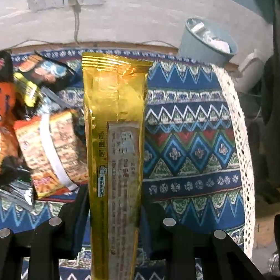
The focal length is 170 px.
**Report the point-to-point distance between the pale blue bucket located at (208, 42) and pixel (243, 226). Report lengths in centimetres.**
60.9 cm.

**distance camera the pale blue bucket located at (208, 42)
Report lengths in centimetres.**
53.6 cm.

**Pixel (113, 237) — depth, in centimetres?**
9.2 cm.

